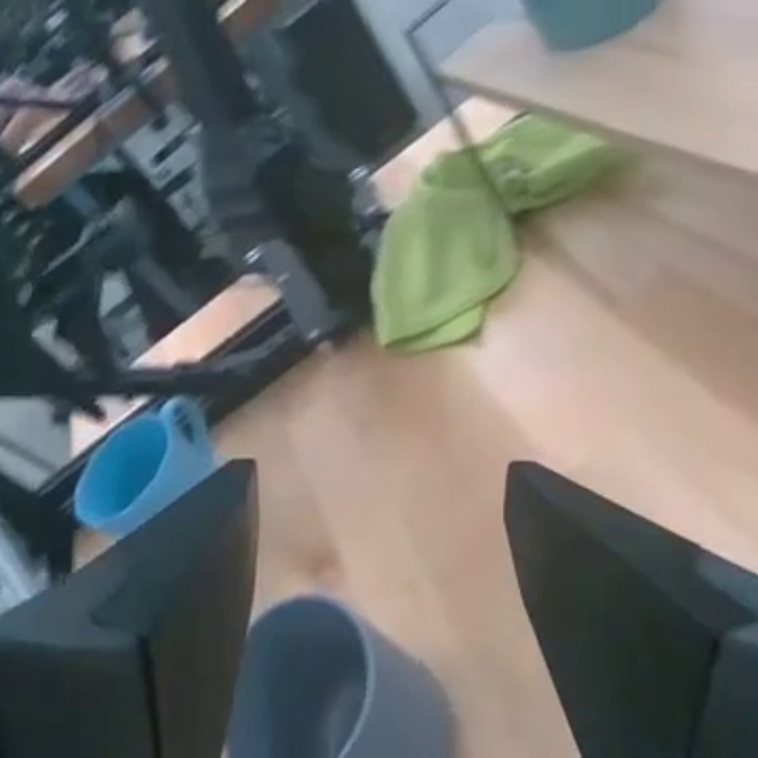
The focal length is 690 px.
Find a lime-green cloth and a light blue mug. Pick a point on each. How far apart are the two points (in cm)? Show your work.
Lime-green cloth: at (449, 260), depth ~ 52.3 cm
Light blue mug: at (127, 472), depth ~ 49.0 cm
Difference in the image plane ~ 28.5 cm
Depth difference = 52.3 - 49.0 = 3.3 cm
Total distance = sqrt(difference in the image plane**2 + depth difference**2) = sqrt(28.5**2 + 3.3**2) = 28.7 cm
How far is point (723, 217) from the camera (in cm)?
44.7
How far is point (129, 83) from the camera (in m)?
1.634
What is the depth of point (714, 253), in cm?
43.3
